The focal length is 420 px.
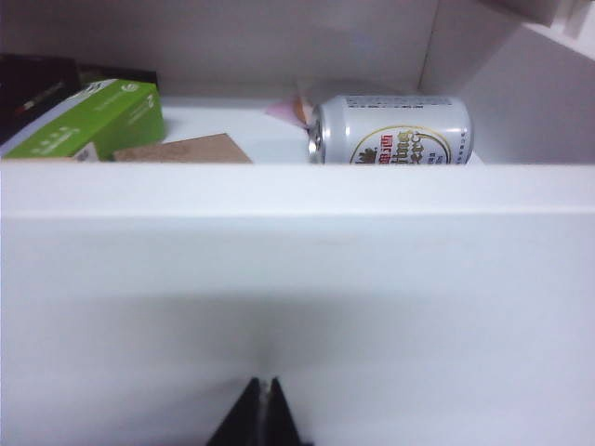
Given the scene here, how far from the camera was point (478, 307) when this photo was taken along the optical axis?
0.105m

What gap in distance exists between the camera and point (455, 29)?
40.3 cm

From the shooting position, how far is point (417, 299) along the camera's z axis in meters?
0.103

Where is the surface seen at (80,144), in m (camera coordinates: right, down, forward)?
(-0.134, -0.047, 0.253)

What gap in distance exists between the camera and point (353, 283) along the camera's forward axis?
99mm

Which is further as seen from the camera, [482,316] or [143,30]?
[143,30]

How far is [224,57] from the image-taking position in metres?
0.447

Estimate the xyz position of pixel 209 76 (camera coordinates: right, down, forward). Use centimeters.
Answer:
(-10.4, -16.0, 45.9)

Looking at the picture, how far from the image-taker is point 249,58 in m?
0.449

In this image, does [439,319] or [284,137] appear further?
[284,137]

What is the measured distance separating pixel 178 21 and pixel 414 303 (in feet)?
1.368

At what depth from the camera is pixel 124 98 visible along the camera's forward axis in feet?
1.012

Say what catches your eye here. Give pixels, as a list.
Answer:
- green box (93, 120)
- brown card box (186, 149)
- dark box (33, 84)

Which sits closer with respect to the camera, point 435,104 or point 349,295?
point 349,295

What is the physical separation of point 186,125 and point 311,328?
0.321m

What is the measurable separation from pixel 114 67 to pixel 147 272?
0.414m

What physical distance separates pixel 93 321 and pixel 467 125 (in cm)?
30.4

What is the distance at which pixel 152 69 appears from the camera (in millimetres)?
448
